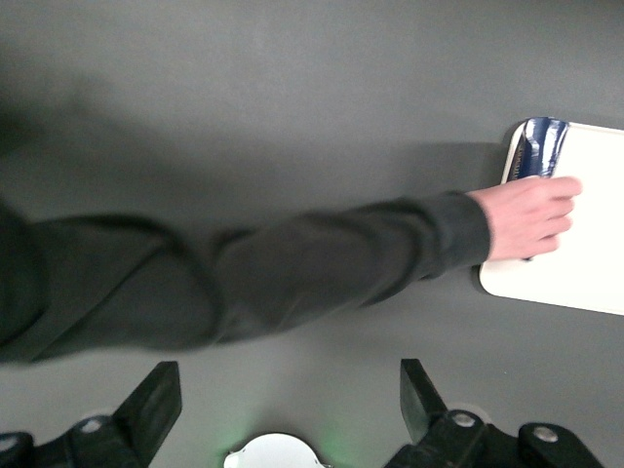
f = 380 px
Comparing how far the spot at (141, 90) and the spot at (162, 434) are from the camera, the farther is the spot at (141, 90).
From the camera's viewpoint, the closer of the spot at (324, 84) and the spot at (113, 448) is the spot at (113, 448).
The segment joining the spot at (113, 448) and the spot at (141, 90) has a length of 461 mm.
